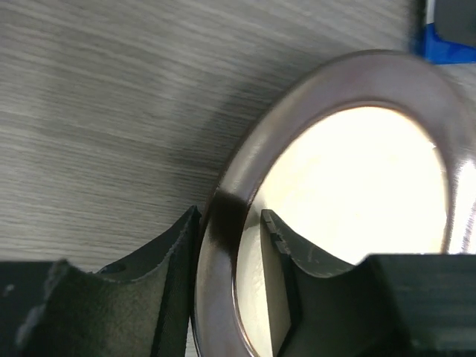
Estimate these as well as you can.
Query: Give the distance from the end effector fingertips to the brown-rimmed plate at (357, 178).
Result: Approximately 7.8 cm.
